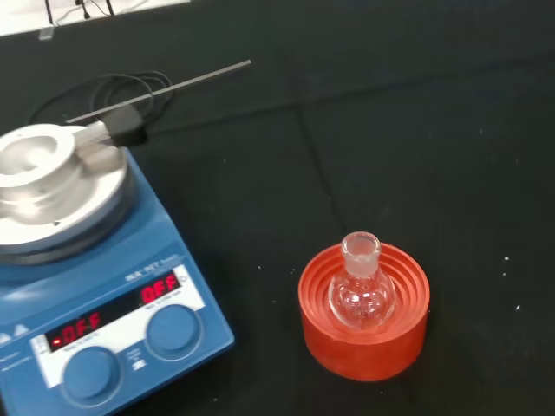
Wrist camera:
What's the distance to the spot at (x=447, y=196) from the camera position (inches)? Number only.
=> 20.1
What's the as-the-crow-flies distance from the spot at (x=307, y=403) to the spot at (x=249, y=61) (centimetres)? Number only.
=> 48.5
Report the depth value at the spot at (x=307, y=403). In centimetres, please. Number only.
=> 38.1
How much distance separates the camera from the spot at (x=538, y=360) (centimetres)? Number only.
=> 38.8
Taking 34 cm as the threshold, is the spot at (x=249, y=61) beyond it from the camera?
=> yes
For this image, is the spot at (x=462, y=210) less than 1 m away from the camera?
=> yes
